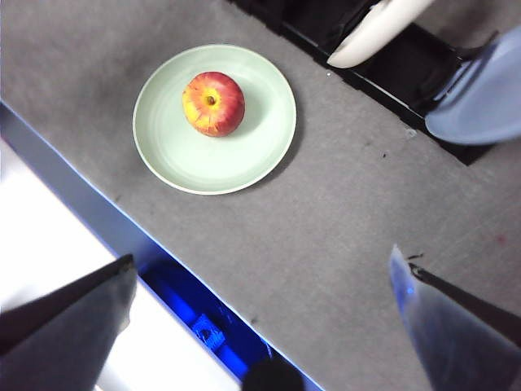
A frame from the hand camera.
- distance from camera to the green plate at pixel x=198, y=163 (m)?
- 0.455 meters or so.
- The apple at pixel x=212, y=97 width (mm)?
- Just about 69 millimeters.
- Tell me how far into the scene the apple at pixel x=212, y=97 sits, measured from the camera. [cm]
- It's about 41.2 centimeters away.
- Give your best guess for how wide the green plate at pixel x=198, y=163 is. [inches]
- My estimate is 7.8 inches.
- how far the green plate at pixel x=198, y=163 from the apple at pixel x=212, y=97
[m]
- The distance is about 0.086 meters.
